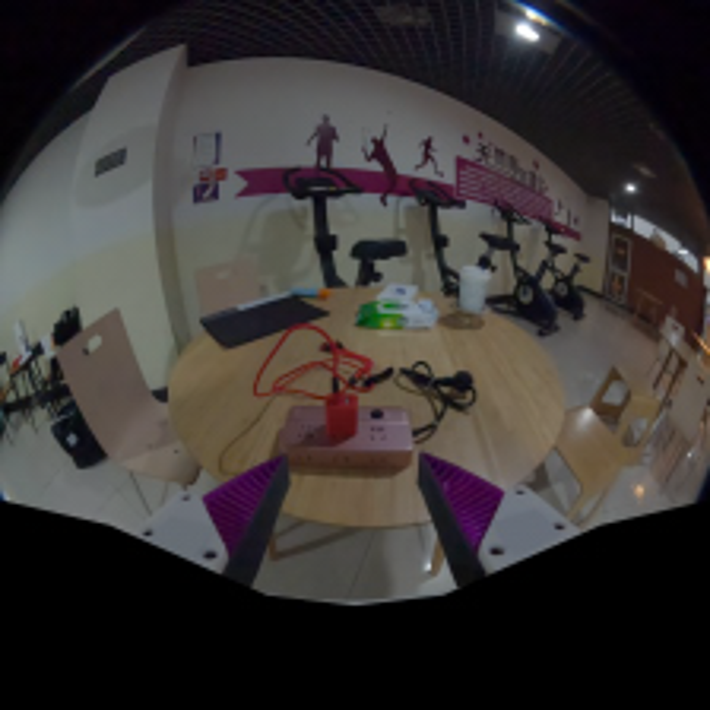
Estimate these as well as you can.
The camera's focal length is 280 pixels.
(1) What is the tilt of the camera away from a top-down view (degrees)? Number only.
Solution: 61
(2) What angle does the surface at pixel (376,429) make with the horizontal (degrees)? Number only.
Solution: 1
